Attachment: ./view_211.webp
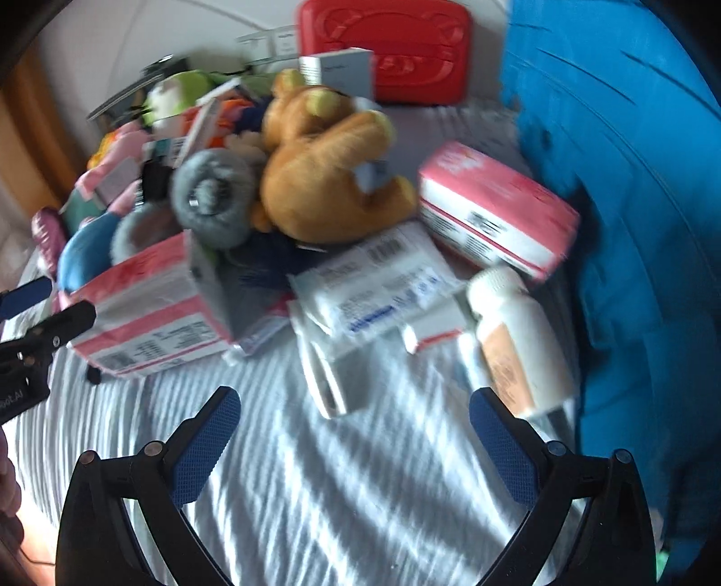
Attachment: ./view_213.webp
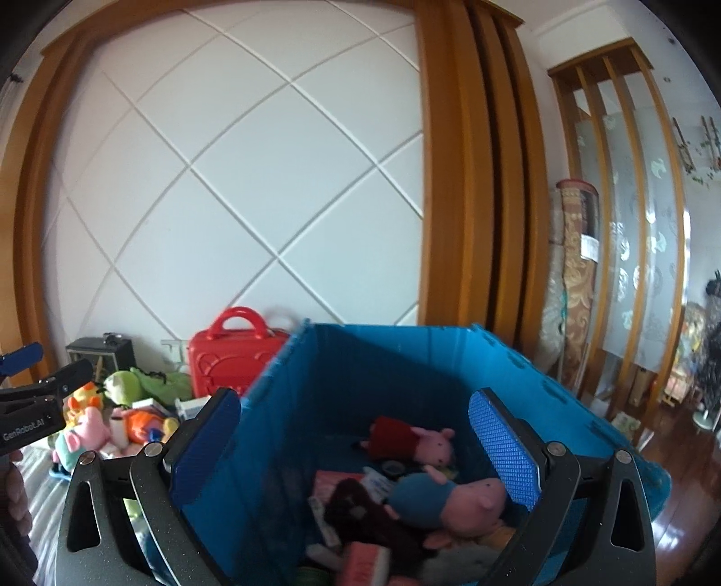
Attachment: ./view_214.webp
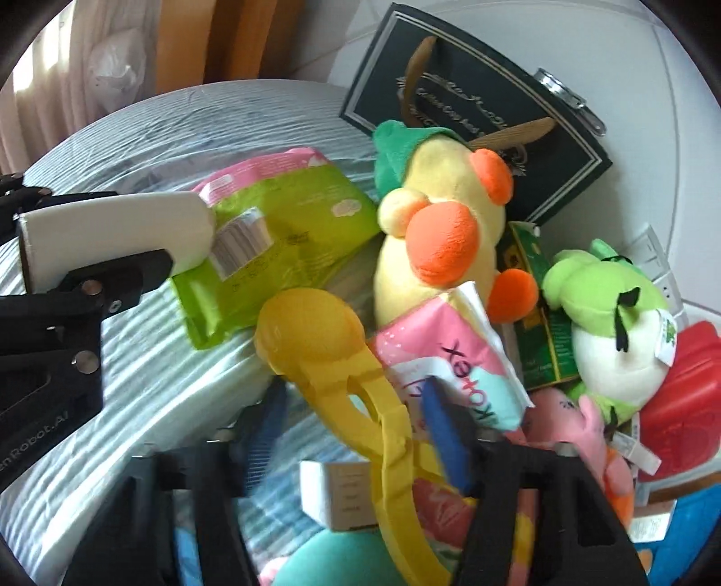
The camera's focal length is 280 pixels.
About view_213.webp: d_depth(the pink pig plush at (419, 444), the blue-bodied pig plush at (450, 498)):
0.21m
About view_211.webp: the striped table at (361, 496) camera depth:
0.17m
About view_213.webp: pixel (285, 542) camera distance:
0.26m
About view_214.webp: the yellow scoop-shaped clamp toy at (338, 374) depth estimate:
0.11m
